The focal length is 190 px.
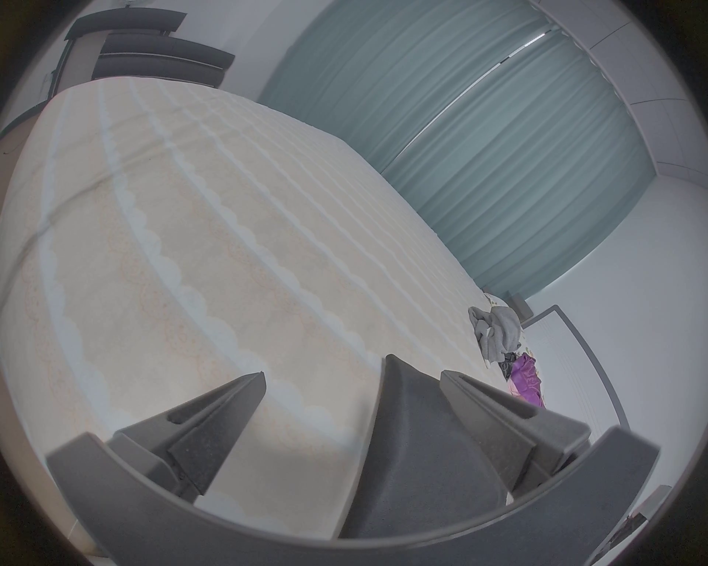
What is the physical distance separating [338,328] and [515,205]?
5.557 ft

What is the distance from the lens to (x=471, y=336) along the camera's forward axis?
430 millimetres

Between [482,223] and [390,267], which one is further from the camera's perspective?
[482,223]

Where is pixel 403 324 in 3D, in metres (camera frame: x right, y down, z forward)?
(0.066, 0.054, 0.248)

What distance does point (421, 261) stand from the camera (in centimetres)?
48.7

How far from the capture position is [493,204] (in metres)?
1.19

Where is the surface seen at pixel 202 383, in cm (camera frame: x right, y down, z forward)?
(-8.2, 5.4, 7.9)

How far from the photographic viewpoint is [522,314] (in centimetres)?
123.1

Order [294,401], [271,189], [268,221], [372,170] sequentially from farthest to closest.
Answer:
[372,170] > [271,189] > [268,221] > [294,401]

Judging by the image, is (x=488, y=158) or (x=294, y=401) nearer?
(x=294, y=401)

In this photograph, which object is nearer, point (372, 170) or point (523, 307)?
point (372, 170)

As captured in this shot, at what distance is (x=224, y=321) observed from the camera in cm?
10.8

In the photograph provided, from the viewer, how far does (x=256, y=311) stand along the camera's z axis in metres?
0.13

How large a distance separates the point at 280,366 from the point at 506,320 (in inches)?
23.54

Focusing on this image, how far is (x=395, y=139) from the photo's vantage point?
1223 millimetres

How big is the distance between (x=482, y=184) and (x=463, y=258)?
0.61 metres

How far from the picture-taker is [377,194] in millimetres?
628

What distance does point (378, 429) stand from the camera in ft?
0.41

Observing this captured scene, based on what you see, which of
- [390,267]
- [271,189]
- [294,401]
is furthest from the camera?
[390,267]

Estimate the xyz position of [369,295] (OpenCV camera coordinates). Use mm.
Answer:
(20, 15, 234)

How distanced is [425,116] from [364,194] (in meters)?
1.23

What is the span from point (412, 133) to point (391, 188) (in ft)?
2.03

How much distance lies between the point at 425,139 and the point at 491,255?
1060 millimetres
